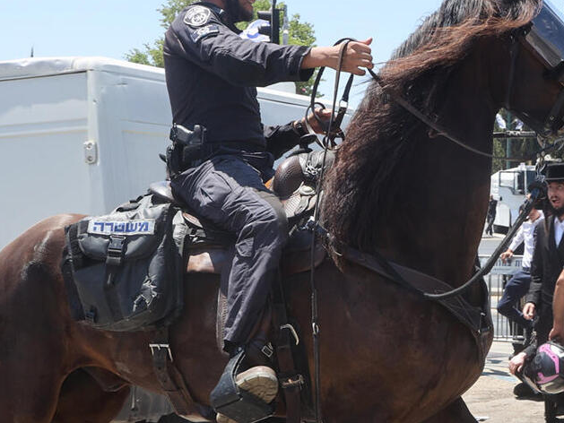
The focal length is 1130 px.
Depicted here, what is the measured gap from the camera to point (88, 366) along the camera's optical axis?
5.07 metres

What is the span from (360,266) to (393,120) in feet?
1.78

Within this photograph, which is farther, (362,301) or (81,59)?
(81,59)

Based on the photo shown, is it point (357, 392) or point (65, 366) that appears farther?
point (65, 366)

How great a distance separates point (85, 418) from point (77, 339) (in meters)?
0.56

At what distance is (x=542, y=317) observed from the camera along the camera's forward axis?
31.0 feet

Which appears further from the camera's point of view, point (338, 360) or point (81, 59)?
point (81, 59)

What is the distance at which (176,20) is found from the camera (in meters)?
4.67

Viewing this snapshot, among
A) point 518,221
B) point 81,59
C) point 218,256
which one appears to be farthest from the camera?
point 81,59

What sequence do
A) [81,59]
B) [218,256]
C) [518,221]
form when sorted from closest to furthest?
1. [518,221]
2. [218,256]
3. [81,59]

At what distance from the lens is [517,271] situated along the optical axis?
38.6 feet

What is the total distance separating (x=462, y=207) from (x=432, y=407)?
73 cm

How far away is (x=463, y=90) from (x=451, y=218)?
0.47 m

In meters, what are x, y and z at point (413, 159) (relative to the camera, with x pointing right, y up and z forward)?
(0.48, 0.19, 4.09)

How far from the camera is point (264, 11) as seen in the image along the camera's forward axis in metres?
5.40

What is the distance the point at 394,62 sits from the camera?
411cm

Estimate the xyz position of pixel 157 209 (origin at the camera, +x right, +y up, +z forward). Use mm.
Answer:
(-497, 8, 4814)

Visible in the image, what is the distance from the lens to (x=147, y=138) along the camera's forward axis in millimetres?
8839

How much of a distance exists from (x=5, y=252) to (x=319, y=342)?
1820 mm

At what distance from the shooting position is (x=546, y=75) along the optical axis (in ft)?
12.8

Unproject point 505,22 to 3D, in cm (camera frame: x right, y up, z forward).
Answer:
(78, 67, 391)

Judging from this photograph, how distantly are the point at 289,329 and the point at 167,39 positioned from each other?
1.31 meters

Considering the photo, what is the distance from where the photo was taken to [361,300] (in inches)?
158
